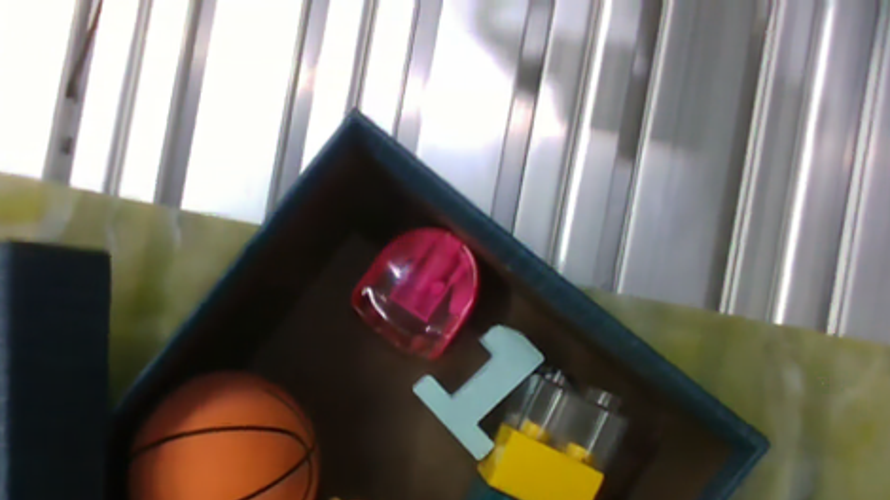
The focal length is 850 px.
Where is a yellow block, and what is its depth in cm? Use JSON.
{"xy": [544, 476], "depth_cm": 27.3}
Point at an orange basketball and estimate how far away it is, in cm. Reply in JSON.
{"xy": [224, 466], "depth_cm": 24.5}
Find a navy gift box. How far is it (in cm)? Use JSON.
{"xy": [275, 324], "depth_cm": 30.1}
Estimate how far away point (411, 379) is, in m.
0.302
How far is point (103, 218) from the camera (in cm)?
30.5
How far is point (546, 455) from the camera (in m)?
0.273
